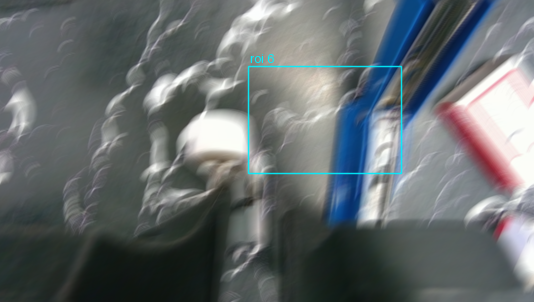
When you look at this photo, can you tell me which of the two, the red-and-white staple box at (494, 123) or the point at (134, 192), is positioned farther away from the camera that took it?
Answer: The point at (134, 192)
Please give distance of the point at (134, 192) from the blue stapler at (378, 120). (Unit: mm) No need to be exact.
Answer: 151 mm
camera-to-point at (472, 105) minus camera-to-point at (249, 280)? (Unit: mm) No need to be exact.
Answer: -43 mm
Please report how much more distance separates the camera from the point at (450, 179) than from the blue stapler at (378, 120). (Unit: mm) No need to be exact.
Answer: 34 mm
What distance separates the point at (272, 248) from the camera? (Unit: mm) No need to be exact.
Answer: 182 mm
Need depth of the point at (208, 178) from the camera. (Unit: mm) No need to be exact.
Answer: 172 mm
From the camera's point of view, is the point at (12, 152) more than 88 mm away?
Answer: Yes
